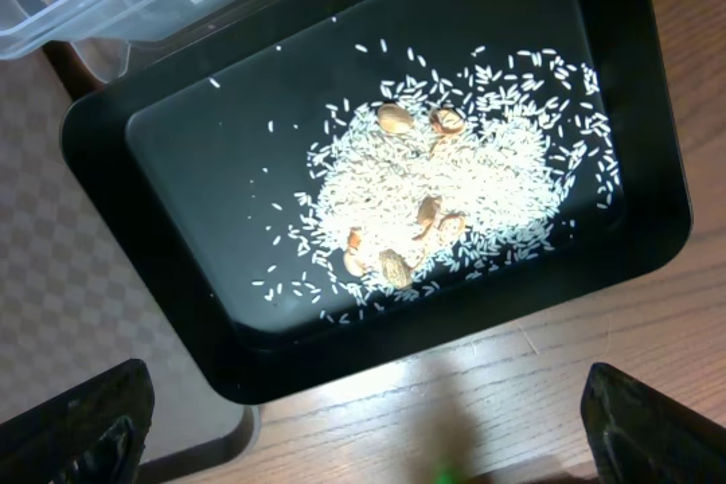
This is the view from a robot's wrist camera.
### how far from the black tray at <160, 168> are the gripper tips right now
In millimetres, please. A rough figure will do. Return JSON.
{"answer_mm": 206}

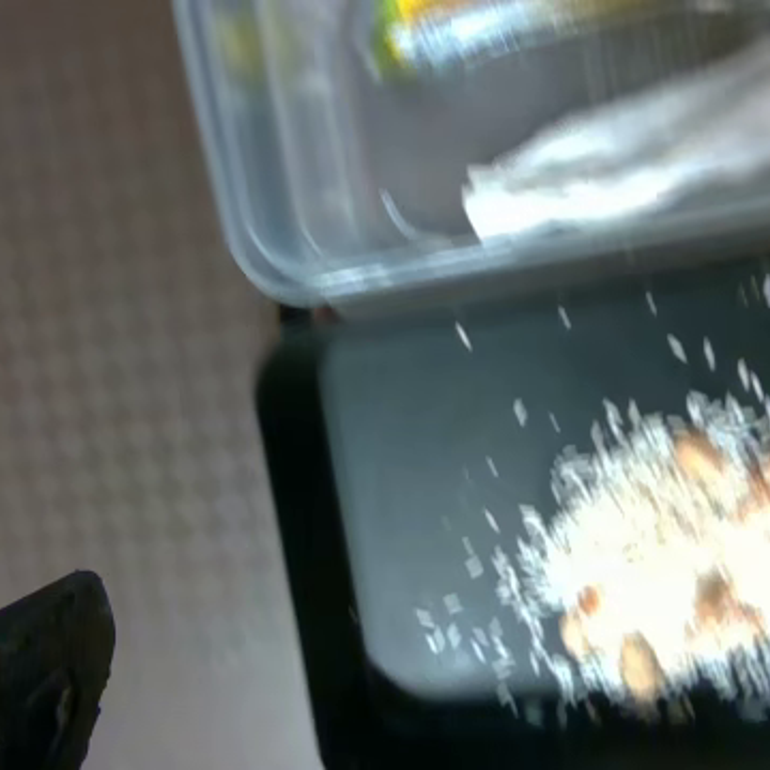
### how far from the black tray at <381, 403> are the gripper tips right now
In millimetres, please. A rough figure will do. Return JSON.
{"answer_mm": 190}

